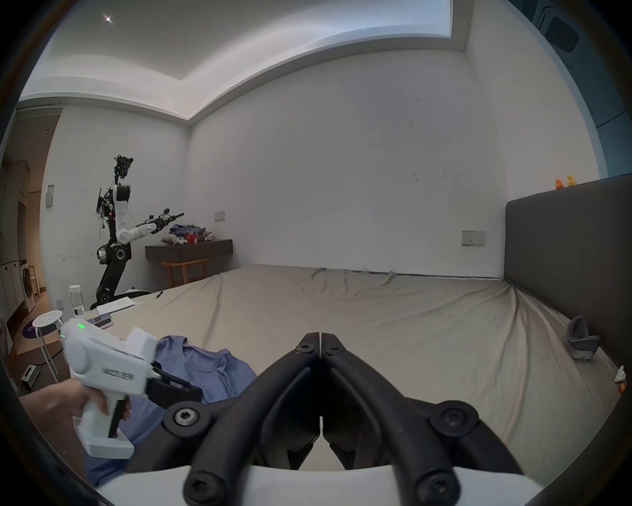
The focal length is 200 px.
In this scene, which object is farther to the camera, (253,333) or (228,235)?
(228,235)

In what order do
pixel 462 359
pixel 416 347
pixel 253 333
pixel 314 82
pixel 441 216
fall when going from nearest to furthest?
pixel 462 359, pixel 416 347, pixel 253 333, pixel 441 216, pixel 314 82

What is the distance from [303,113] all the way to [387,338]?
5.448ft

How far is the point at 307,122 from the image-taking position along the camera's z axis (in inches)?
52.84

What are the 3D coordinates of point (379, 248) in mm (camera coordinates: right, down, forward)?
(421, -29, 1251)

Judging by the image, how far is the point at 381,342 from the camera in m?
0.487

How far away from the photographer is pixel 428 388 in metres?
0.288

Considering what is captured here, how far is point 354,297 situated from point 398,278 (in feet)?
1.412

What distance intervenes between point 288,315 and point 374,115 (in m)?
1.387

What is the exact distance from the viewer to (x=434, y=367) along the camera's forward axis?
344mm

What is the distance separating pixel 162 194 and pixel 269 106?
1.589m

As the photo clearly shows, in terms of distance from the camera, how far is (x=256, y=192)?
5.278 feet

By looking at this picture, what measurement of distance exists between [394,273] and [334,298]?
578 mm

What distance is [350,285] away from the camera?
3.359 feet

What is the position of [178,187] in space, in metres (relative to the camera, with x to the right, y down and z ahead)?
(-1.746, -0.829, 2.002)

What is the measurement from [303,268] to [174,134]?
2.397 metres

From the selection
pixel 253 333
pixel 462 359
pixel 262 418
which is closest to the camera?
pixel 262 418

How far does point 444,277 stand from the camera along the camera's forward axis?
1.046 m

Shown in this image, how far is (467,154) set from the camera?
90.5 cm

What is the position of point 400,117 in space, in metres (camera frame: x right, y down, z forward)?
(0.578, -0.937, 1.059)

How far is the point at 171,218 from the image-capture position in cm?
131.9

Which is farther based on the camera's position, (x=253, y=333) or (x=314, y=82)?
(x=314, y=82)

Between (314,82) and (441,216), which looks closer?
(441,216)
